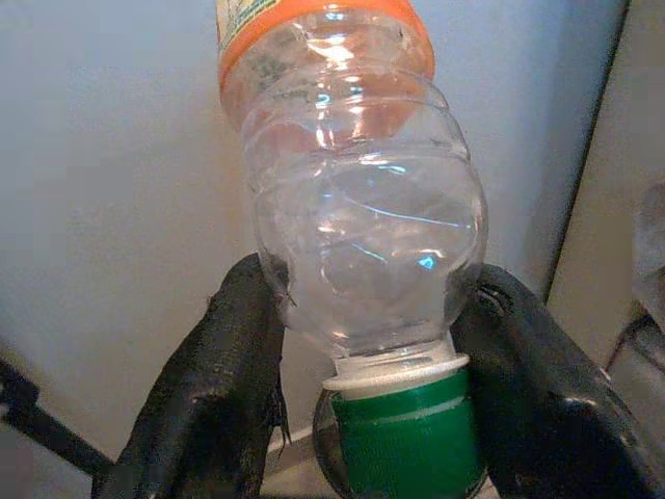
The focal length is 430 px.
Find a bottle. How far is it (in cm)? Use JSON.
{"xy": [370, 212], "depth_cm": 7.9}
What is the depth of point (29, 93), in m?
0.367
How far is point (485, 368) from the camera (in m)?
0.073
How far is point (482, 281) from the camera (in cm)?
8.0
